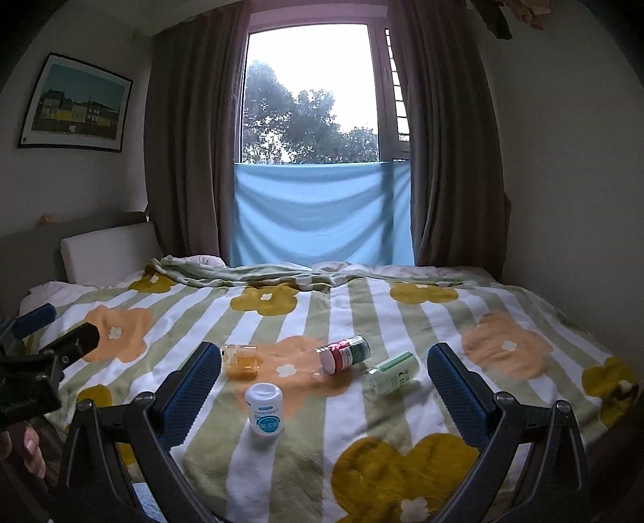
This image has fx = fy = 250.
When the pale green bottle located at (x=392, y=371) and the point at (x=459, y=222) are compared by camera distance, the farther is the point at (x=459, y=222).
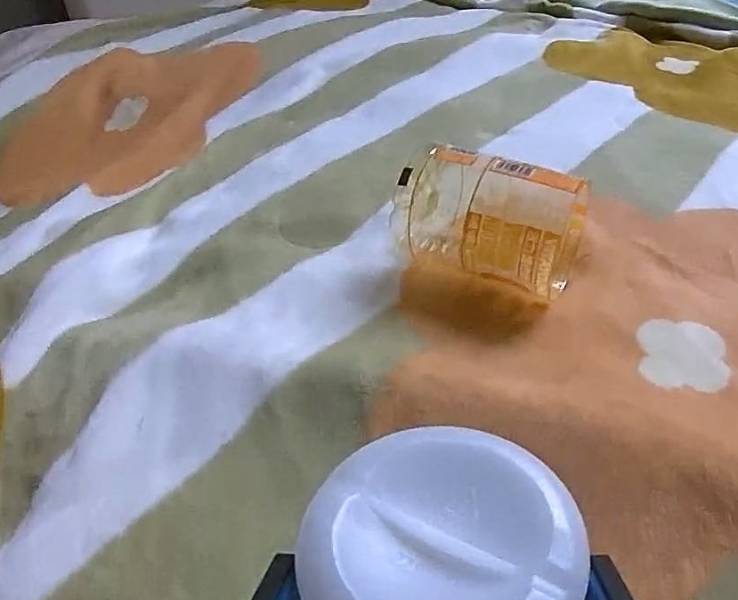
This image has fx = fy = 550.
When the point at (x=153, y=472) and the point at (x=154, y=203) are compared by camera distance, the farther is the point at (x=154, y=203).
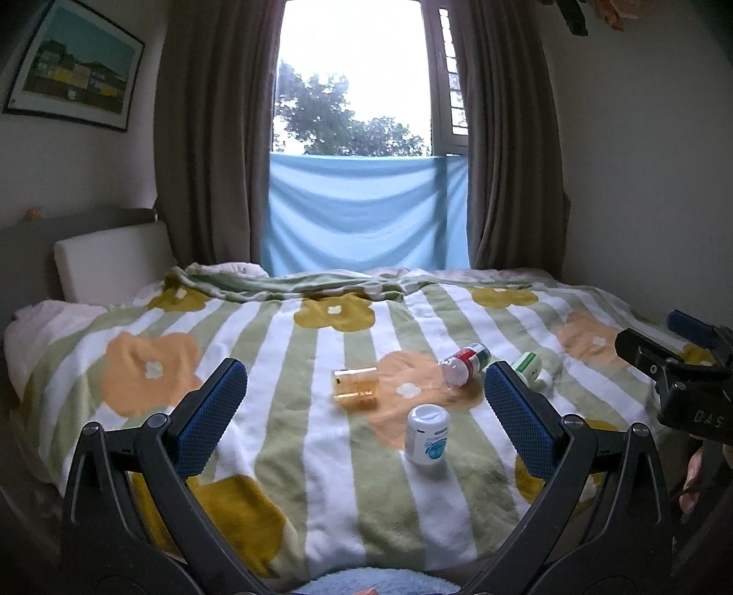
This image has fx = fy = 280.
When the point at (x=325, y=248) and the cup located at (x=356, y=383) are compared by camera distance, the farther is the point at (x=325, y=248).
